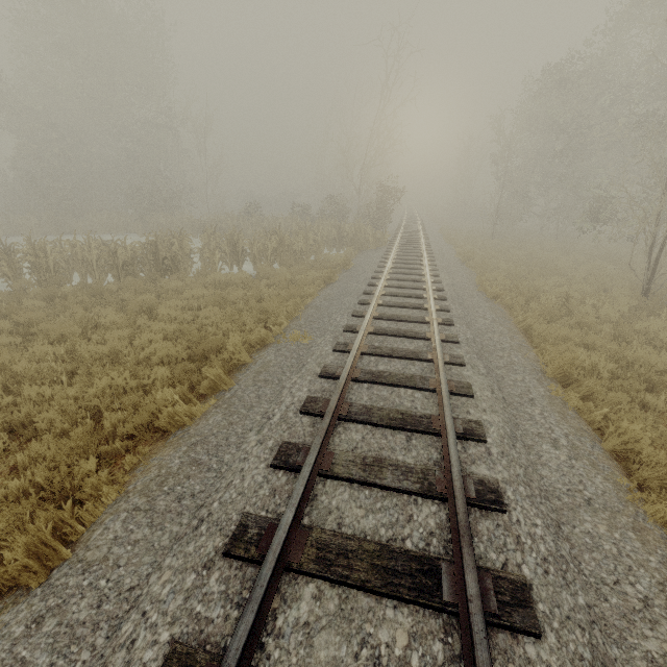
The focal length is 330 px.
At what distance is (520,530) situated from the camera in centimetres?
315

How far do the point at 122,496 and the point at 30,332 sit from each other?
23.6 feet

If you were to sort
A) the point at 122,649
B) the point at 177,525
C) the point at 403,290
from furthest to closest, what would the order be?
the point at 403,290 > the point at 177,525 > the point at 122,649

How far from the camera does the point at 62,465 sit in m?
4.29

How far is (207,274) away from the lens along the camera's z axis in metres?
13.4

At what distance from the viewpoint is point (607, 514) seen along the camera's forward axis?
3.50 m

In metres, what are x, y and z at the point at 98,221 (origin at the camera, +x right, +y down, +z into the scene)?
(-18.86, -8.99, 26.77)

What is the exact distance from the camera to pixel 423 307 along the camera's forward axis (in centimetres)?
903

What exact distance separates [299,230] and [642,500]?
1703 cm

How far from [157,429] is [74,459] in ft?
3.77

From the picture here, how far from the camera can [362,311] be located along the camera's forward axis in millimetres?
8711

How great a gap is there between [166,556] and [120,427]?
2604 mm

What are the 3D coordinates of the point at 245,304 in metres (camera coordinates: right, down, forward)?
(-2.74, -0.89, 10.38)

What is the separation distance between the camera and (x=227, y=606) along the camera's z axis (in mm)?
2541

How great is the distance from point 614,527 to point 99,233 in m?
34.1

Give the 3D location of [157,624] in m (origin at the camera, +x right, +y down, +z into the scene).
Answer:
(-1.28, 2.13, 2.44)

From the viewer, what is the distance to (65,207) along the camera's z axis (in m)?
27.2

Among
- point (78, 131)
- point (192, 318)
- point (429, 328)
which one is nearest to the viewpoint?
point (429, 328)

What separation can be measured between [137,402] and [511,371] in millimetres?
6637

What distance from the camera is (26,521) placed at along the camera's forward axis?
11.5 ft

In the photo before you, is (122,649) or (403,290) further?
(403,290)

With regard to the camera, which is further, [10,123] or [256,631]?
[10,123]

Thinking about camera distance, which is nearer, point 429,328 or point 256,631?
point 256,631
